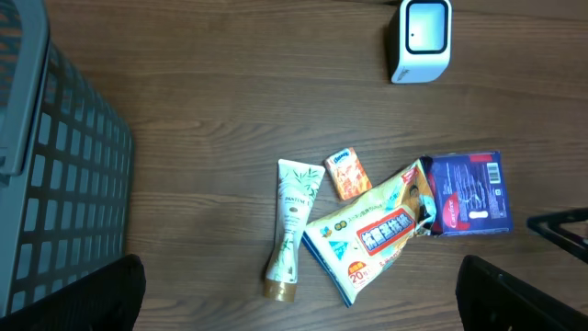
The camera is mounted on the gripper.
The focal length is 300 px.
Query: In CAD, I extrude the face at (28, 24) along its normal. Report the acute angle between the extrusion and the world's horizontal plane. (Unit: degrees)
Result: about 87°
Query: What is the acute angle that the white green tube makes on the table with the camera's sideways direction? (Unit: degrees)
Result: about 80°
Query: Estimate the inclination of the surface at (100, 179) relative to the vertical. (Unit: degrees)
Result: about 5°
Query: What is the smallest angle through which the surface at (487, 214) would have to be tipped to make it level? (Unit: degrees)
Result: about 4°
